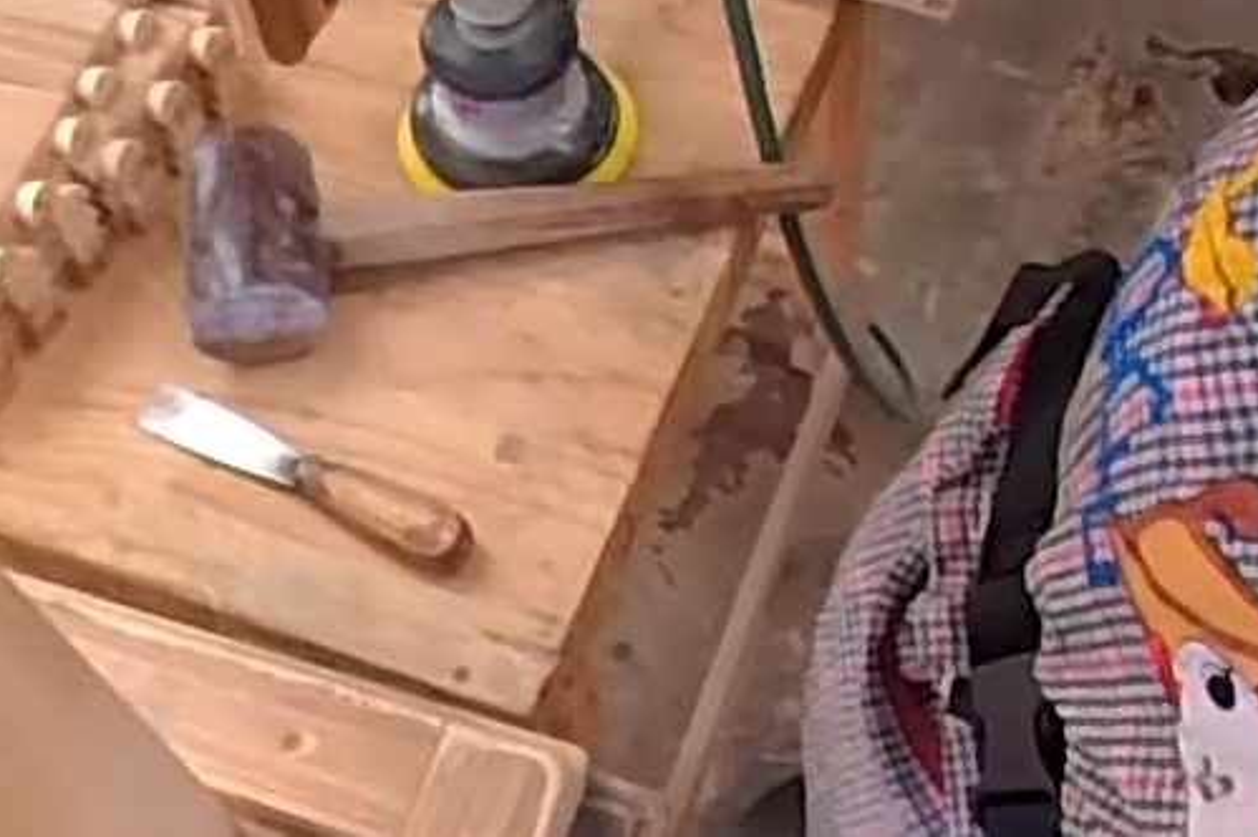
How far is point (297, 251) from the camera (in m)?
0.730
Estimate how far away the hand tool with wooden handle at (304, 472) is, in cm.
71.4
